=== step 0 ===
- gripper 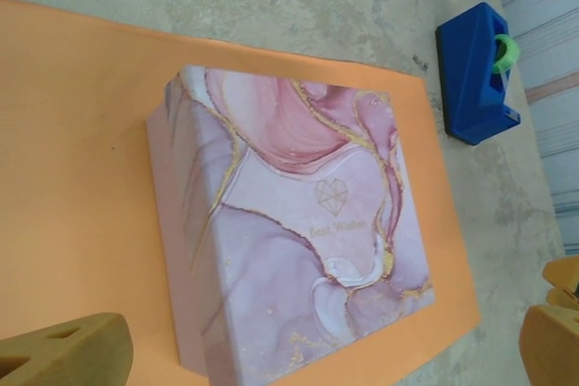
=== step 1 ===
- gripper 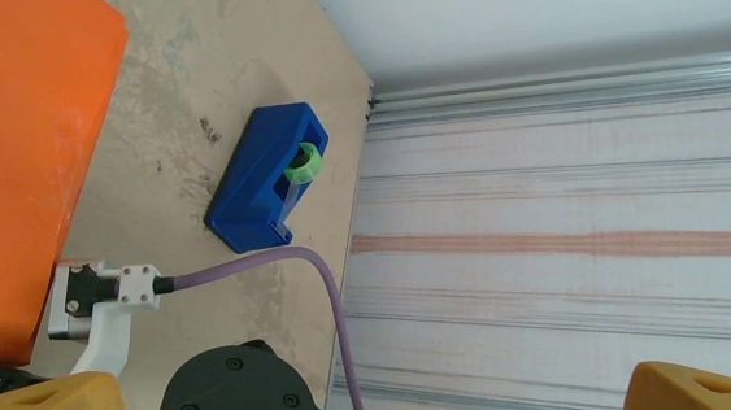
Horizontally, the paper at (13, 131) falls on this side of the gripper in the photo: left
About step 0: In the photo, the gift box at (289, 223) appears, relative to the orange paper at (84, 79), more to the right.
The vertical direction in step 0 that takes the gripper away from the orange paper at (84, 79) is down.
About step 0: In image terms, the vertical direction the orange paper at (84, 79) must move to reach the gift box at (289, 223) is down.
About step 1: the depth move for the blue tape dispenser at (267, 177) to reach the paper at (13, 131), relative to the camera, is closer
